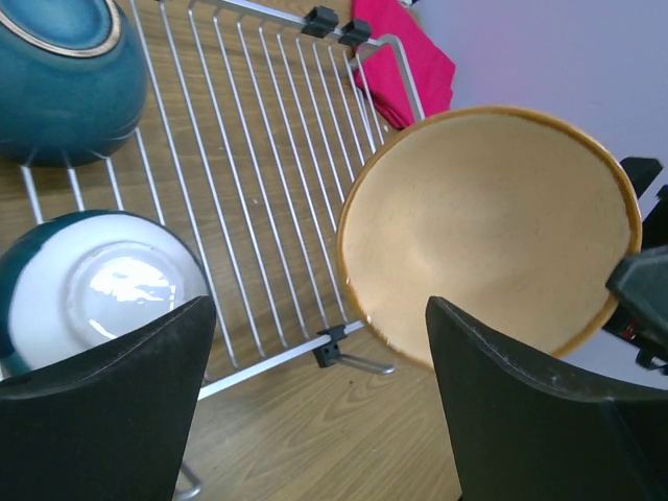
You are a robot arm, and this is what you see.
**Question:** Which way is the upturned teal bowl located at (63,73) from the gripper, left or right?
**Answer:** left

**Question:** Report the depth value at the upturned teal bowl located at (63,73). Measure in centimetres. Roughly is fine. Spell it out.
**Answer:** twenty centimetres

